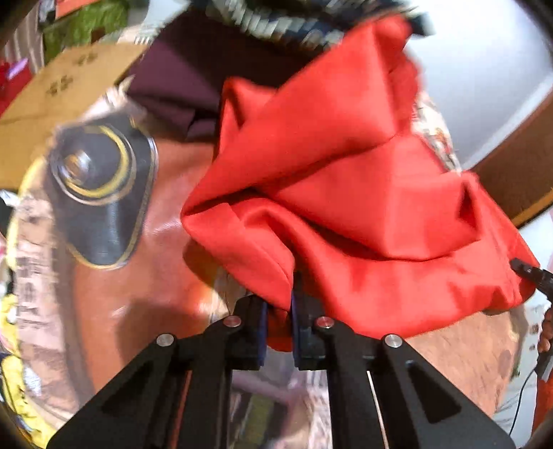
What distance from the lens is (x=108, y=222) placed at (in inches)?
4.54

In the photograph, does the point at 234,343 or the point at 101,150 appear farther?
the point at 101,150

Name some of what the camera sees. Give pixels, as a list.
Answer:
- red garment (351, 194)

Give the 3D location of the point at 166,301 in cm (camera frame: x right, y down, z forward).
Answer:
(-7.3, 5.0, 12.5)

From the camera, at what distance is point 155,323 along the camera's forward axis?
117 mm

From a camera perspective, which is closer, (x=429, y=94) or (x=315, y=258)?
(x=315, y=258)

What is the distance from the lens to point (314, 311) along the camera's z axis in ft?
0.28

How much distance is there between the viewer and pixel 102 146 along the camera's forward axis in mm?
124

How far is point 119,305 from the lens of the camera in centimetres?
10.8

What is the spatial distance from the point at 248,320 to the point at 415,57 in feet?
5.36

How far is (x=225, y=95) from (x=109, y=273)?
0.15 metres

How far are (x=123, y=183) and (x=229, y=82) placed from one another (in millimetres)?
105

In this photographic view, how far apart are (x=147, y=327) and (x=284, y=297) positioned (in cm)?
9.5

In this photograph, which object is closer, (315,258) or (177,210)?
(315,258)

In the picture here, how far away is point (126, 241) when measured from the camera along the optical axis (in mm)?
120

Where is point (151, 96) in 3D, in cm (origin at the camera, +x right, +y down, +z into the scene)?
(-8.6, -8.7, 11.3)

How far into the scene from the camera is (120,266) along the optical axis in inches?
4.50

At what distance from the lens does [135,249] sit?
0.403ft
